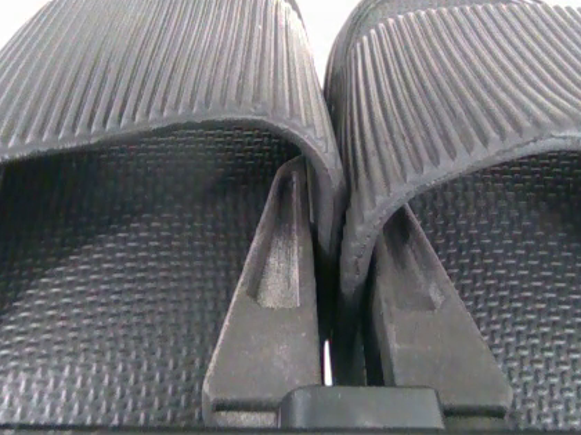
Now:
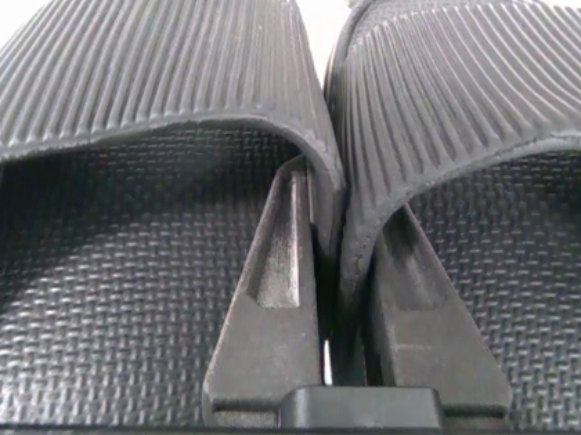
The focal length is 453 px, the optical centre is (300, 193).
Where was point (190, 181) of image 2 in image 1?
moved
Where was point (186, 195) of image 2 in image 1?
moved
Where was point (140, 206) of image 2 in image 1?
moved
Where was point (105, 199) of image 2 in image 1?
moved
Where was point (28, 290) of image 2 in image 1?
moved
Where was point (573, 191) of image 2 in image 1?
moved
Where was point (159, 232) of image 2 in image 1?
moved
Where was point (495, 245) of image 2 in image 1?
moved
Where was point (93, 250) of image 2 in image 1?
moved
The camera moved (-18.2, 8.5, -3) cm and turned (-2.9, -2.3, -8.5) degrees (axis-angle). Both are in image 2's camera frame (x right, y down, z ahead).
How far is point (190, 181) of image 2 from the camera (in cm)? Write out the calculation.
In image 1: it moved, so can't triangulate
Depth ≈ 11.7 cm
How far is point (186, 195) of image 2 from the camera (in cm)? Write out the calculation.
In image 1: it moved, so can't triangulate
Depth ≈ 11.5 cm
